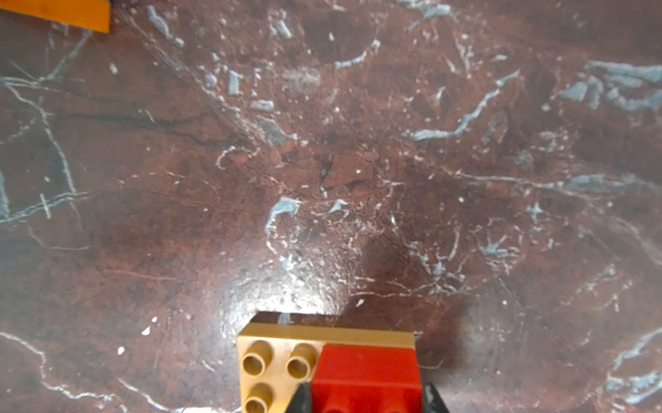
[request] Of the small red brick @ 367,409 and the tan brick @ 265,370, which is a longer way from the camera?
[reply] tan brick
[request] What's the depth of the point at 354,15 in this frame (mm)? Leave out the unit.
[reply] 101
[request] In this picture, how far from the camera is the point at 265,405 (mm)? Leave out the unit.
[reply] 108
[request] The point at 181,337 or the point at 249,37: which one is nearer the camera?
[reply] point at 249,37
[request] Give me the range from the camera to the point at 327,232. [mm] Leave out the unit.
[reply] 111
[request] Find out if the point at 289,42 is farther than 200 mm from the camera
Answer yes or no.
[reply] No
